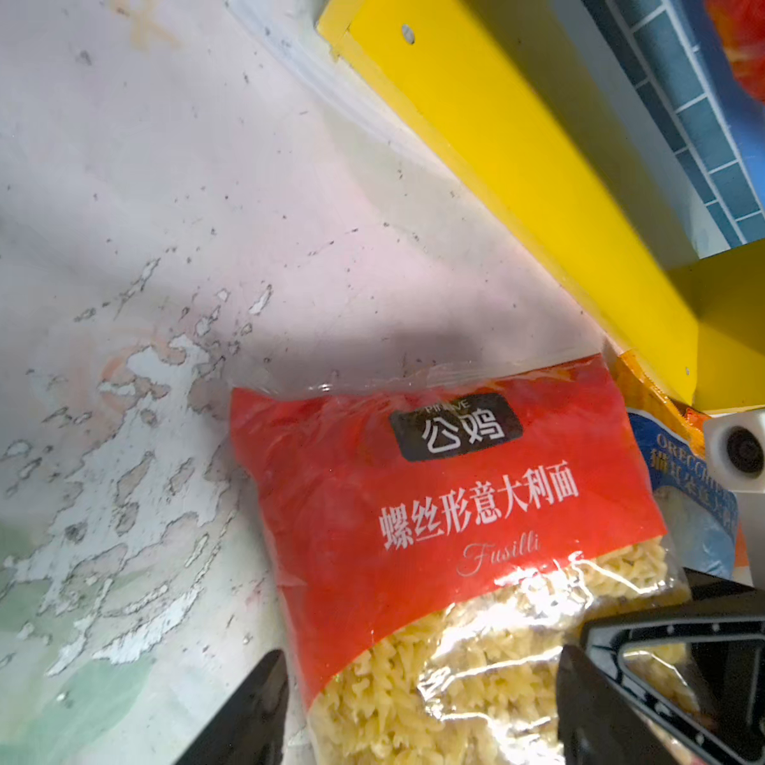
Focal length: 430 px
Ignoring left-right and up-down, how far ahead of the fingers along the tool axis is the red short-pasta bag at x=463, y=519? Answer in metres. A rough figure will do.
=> 0.06 m
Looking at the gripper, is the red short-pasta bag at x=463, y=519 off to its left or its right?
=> right
